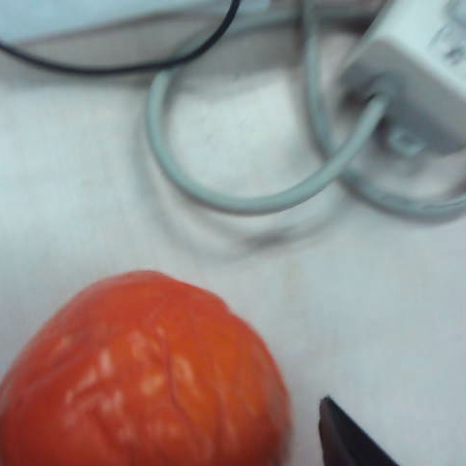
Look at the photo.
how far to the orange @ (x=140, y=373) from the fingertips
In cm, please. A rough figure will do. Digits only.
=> 1
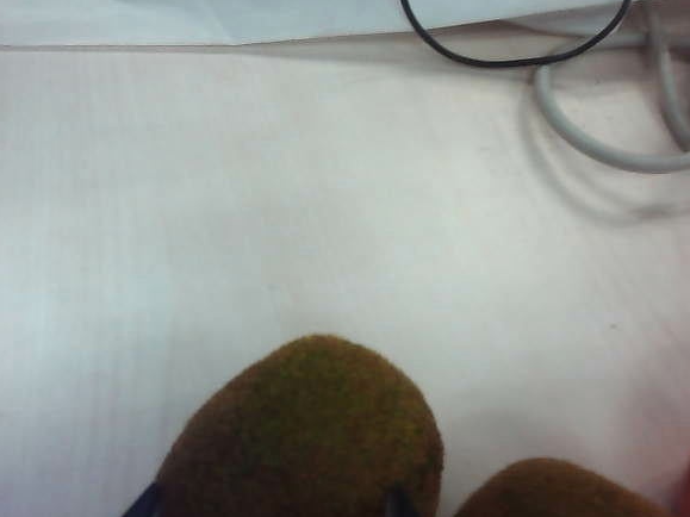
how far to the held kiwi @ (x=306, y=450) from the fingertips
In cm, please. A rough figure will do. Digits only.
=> 1
